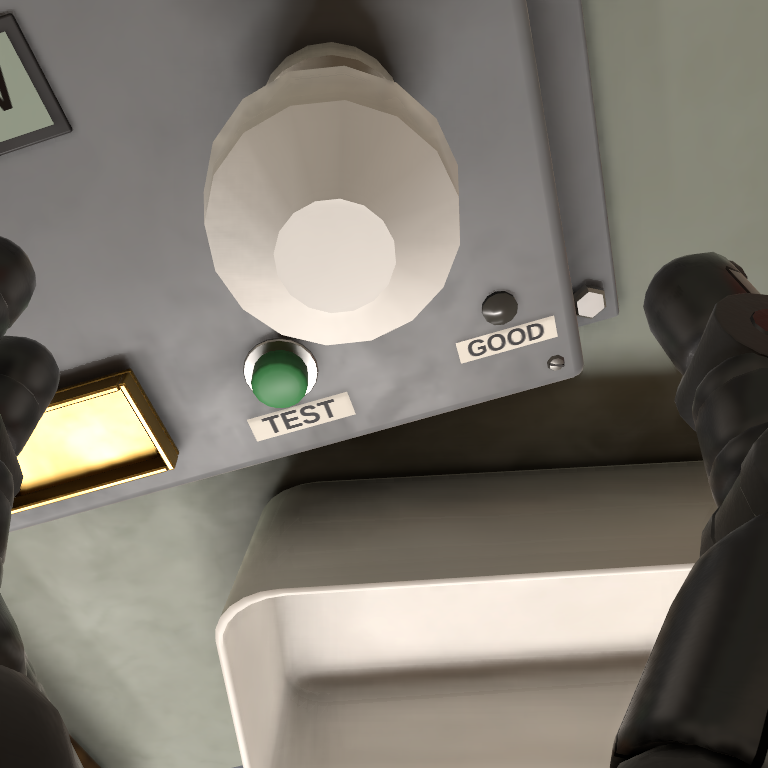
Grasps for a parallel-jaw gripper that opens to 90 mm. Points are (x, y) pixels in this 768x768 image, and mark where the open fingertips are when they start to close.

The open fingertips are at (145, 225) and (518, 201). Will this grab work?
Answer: Yes

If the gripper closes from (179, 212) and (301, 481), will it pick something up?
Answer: No

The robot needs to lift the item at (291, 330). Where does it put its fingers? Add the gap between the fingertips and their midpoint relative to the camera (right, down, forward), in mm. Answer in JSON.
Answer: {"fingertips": [[164, 201], [495, 201]], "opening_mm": 76, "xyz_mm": [-12, -42, 165]}

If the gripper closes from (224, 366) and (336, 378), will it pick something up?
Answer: Yes

